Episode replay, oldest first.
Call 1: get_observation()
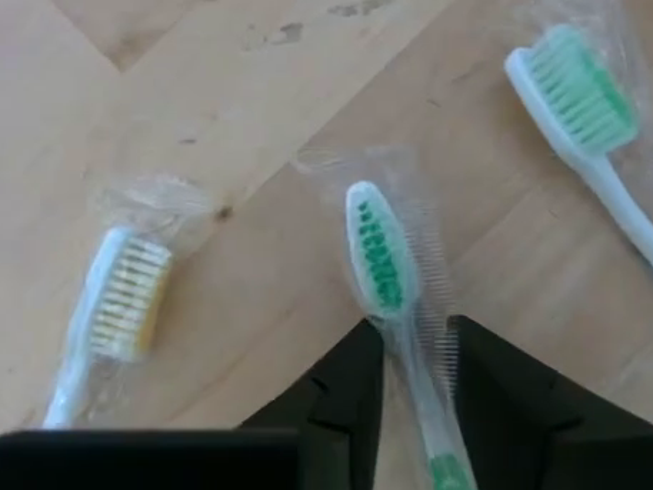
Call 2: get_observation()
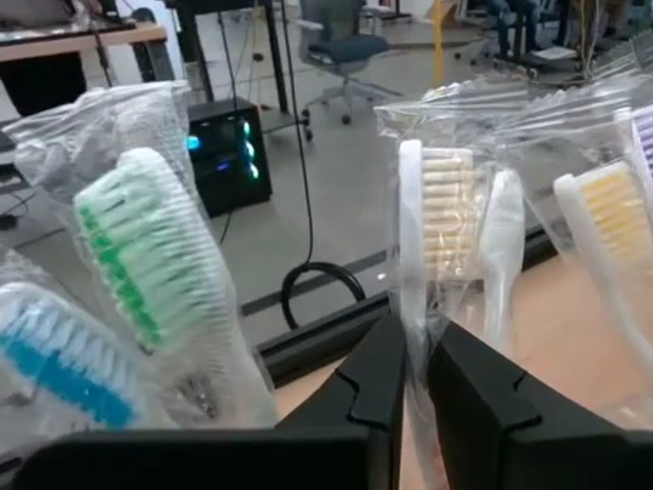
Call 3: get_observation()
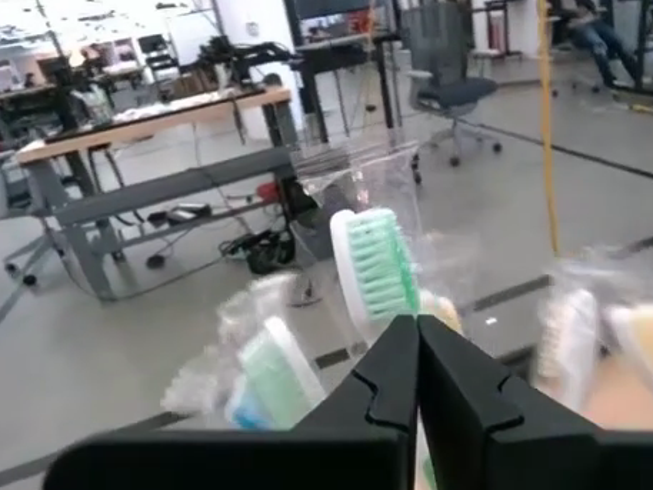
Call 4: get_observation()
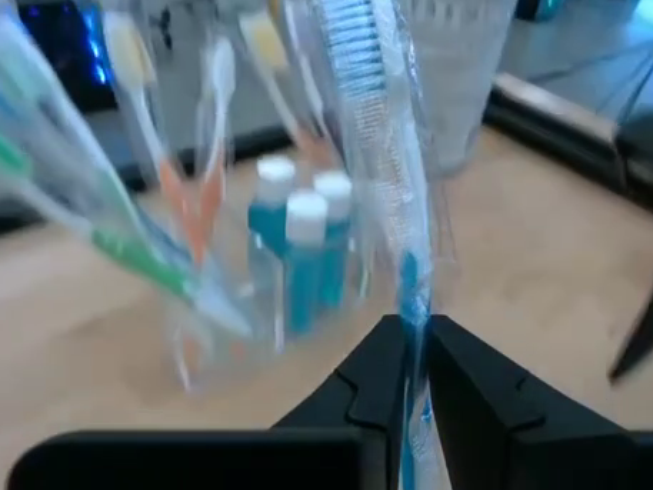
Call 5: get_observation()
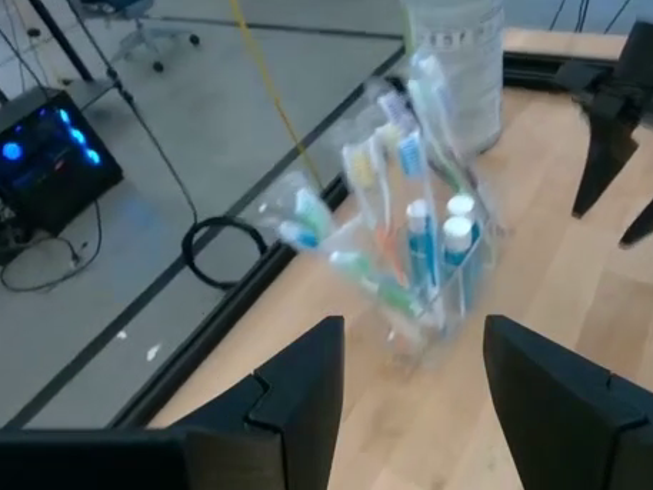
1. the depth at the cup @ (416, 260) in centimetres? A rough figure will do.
Depth: 35 centimetres.
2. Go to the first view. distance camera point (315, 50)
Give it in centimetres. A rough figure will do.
Around 11 centimetres.
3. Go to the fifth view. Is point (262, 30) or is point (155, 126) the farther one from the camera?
point (262, 30)
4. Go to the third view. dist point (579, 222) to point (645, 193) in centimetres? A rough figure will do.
I'd say 47 centimetres.
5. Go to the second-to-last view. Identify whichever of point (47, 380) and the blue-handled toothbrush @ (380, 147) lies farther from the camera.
Looks like point (47, 380).
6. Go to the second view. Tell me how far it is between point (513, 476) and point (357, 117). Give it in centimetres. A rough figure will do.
343 centimetres
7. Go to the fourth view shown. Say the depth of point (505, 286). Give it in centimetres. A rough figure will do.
35 centimetres from the camera.
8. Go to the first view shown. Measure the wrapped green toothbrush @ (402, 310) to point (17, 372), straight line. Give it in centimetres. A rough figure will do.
That's roughly 10 centimetres.
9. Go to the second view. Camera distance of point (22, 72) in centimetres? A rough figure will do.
215 centimetres from the camera.
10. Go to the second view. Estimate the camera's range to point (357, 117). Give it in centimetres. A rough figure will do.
335 centimetres from the camera.
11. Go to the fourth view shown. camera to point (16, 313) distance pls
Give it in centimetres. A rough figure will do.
Maybe 31 centimetres.
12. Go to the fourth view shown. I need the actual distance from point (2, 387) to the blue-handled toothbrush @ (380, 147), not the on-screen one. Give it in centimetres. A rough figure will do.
roughly 26 centimetres
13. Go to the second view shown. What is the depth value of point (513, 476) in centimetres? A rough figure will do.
5 centimetres.
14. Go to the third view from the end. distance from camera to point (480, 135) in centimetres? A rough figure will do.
353 centimetres from the camera.
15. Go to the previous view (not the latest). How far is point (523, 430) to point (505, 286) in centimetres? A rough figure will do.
Around 32 centimetres.
